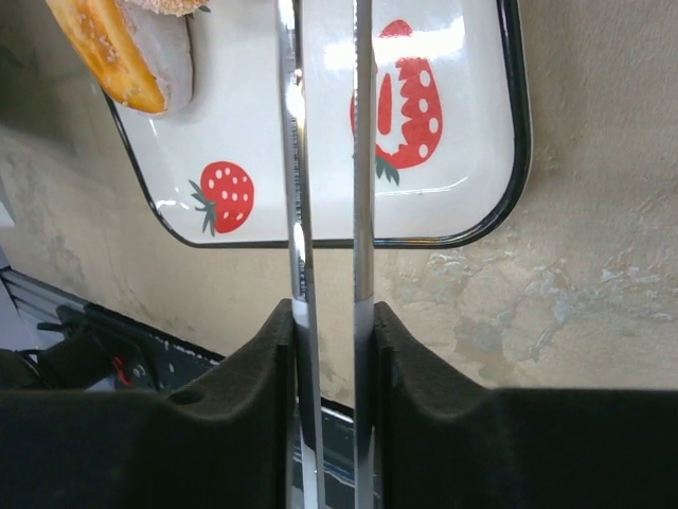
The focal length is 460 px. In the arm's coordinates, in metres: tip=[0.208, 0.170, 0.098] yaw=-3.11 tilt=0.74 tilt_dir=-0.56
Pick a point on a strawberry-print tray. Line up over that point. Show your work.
Strawberry-print tray: pixel (452, 129)
Where the gripper would land: (436, 233)
Error right in the image ~ -0.003 m
Error up in the image ~ 0.042 m
Image right, in the arm's axes = (cos(yaw), sin(yaw)) = (cos(-3.11), sin(-3.11)) = (-1.000, -0.032)
Image up, in the arm's axes = (-sin(yaw), cos(yaw)) = (0.032, -1.000)
Move = error right * image right + error up * image up = -0.003 * (-1.000, -0.032) + 0.042 * (0.032, -1.000) = (0.004, -0.042) m
New position = tip + move = (0.208, 0.170) + (0.004, -0.042) = (0.212, 0.128) m
Length of the move = sqrt(0.004**2 + (-0.042)**2) = 0.042 m
Lined up already (within 0.02 m)? 0.042 >= 0.02, so no
